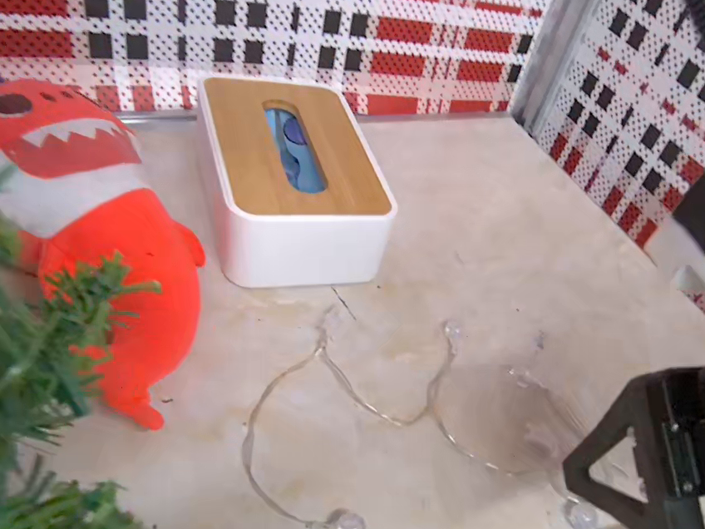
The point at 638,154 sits 0.66 m from the camera.
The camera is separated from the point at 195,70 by 0.60 m.
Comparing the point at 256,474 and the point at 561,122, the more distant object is the point at 561,122.
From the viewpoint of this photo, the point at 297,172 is 0.44 m away.
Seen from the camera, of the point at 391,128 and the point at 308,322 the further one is the point at 391,128.
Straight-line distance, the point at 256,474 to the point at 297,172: 0.21 m.
